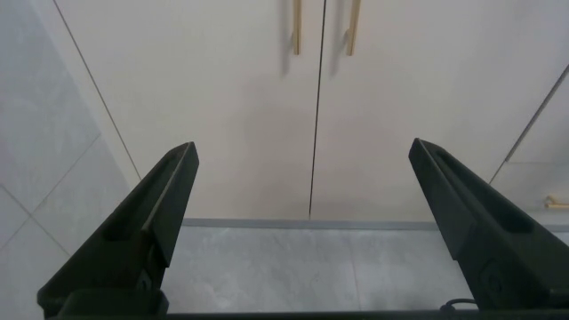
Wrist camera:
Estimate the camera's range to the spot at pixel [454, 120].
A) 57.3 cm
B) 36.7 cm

A

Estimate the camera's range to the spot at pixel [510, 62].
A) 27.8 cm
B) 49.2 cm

B

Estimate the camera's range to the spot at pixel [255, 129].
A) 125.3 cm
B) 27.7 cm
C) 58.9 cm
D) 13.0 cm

C

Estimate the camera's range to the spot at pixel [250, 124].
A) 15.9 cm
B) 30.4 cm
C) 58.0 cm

C

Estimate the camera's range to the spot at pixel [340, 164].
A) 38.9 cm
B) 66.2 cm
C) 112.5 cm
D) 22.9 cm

B

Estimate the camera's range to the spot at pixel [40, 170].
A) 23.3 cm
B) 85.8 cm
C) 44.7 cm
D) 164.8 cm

C

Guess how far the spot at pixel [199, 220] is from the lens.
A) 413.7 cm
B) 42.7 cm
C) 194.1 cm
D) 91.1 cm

D

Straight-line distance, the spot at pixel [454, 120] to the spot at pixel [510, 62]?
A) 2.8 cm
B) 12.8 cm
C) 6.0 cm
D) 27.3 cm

B

